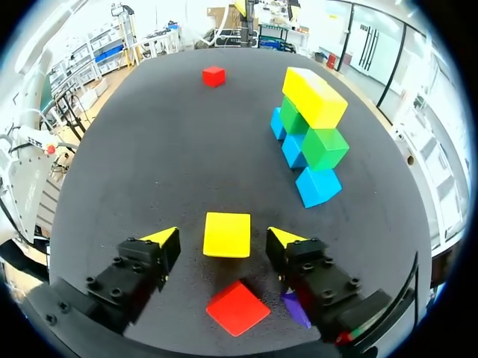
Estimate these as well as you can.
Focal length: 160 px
- how wide is the yellow cube at x=228, y=230, more than 4 cm? Return JSON.
- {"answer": false}
